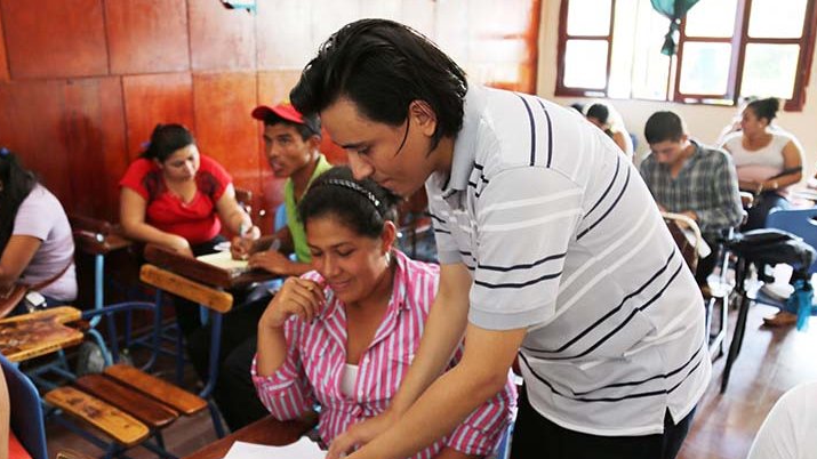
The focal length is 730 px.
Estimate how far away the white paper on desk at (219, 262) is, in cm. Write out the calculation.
Opposite edges: (203, 255), (245, 272)
Real size ≈ 17.3 cm
Apparent size = √((245 − 203)² + (272 − 255)²) = 45 px
Distance from the camera = focal length × real size / apparent size = 730 × 17.3 / 45 = 280.6 cm
